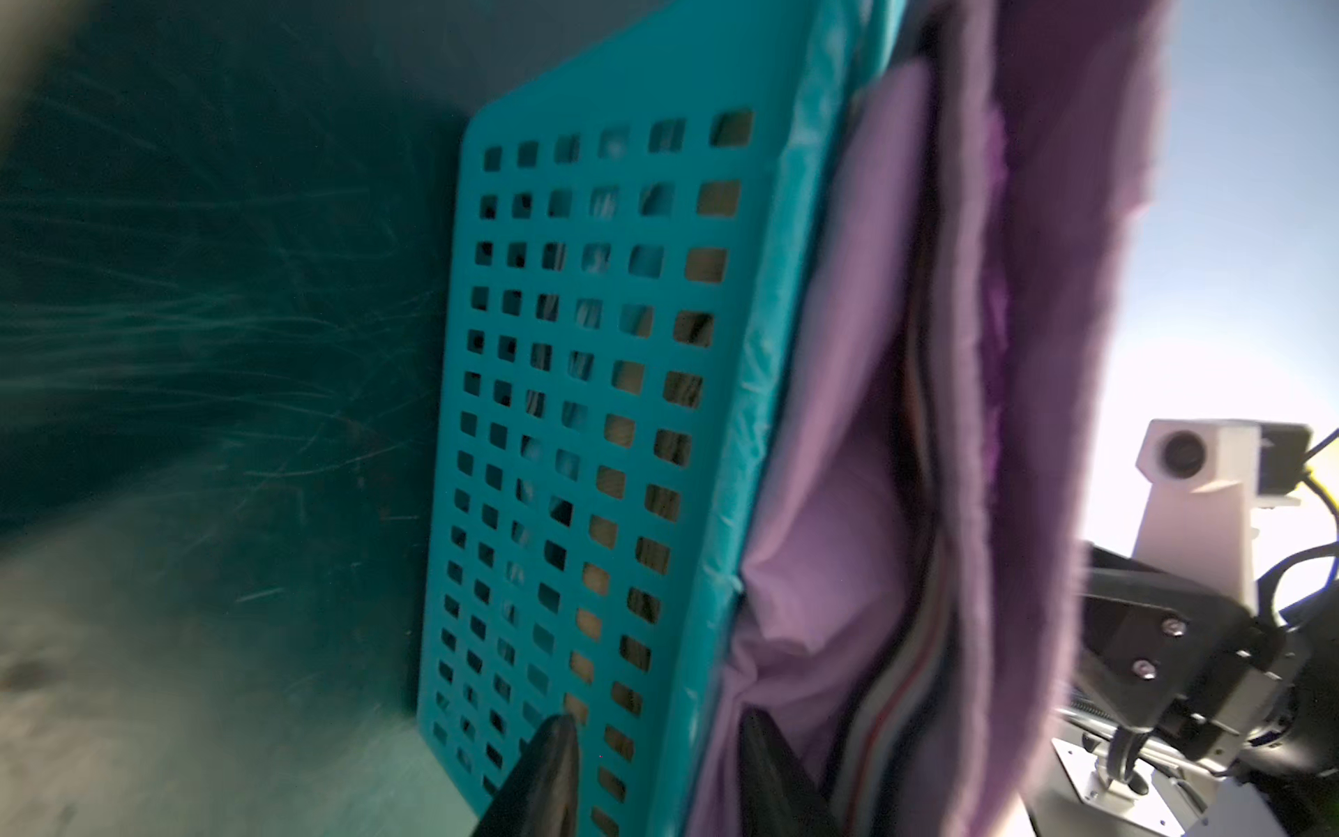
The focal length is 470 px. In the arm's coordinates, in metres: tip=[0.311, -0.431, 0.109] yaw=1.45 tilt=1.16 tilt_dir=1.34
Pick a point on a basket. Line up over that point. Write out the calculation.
Basket: at (644, 169)
Going straight down, the gripper lands at: (558, 644)
Offset right in the picture ≈ 0.037 m
Offset up in the picture ≈ 0.085 m
Picture right, in the arm's axes = (cos(yaw), sin(yaw)) = (cos(1.45), sin(1.45)) = (0.121, 0.993)
Picture up, in the arm's axes = (-sin(yaw), cos(yaw)) = (-0.993, 0.121)
Move = offset right * picture right + offset up * picture up = 0.037 * (0.121, 0.993) + 0.085 * (-0.993, 0.121) = (-0.080, 0.047) m
Target = tip + move = (0.311, -0.431) + (-0.080, 0.047) = (0.231, -0.384) m
Length of the move = sqrt((-0.080)^2 + 0.047^2) = 0.093 m
Lined up before the move (within 0.02 m)? 0.093 >= 0.02, so no
